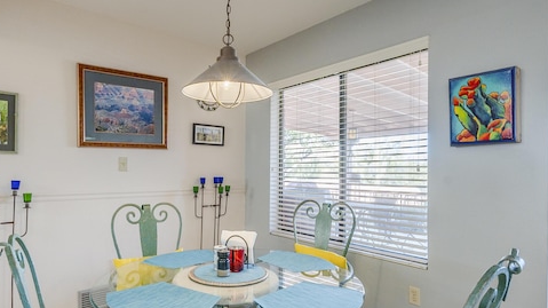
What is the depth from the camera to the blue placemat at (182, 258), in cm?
198.1
